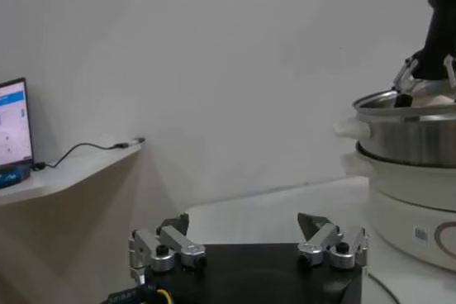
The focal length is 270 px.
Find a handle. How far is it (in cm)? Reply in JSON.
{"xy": [353, 129], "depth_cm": 40.2}
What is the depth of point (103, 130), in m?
0.77
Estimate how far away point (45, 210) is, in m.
0.85
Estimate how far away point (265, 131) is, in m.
0.71
